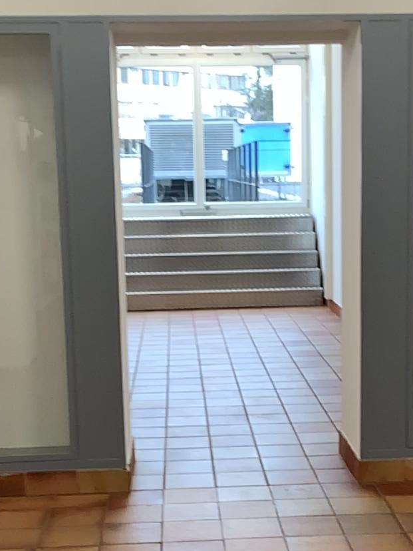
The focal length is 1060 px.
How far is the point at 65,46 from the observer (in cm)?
486

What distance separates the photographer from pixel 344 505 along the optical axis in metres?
4.65

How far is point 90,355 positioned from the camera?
497 cm

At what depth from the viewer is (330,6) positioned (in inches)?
192

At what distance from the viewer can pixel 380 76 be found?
196 inches

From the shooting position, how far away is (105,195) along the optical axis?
193 inches

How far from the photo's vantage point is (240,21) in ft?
16.3

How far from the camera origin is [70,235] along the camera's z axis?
492 cm
